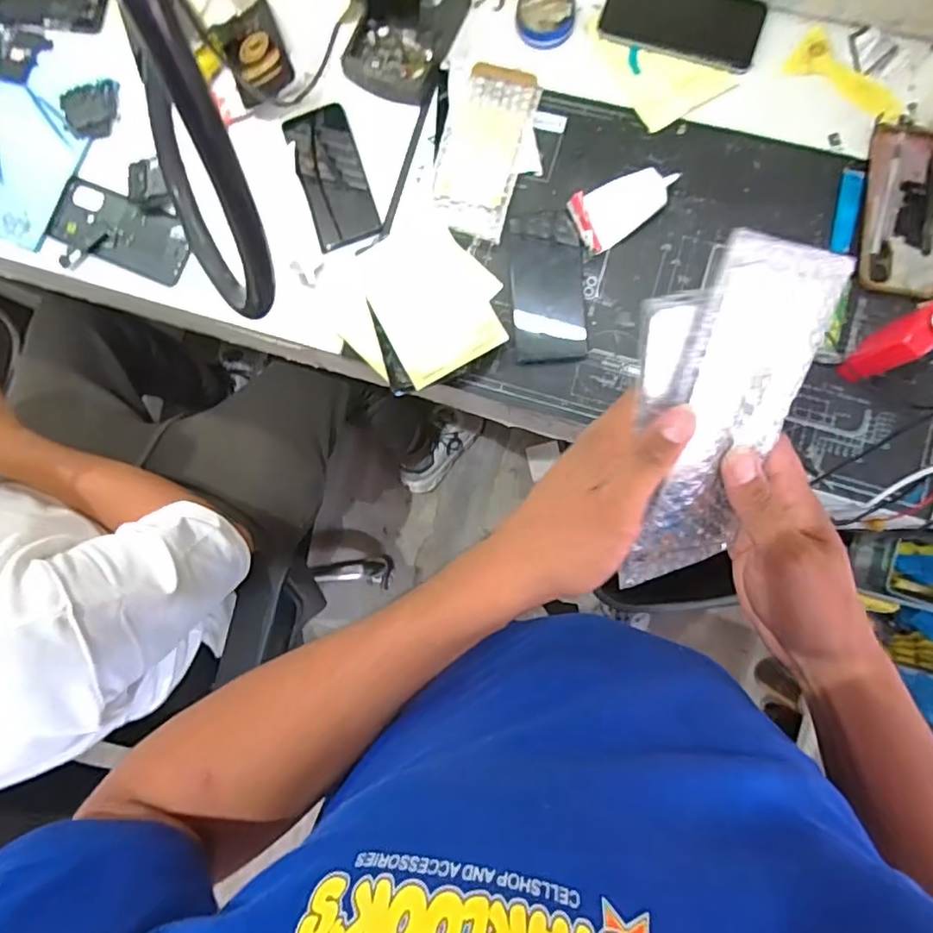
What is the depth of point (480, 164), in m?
0.606
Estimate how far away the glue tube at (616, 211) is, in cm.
59.3
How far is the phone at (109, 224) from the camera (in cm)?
65.9
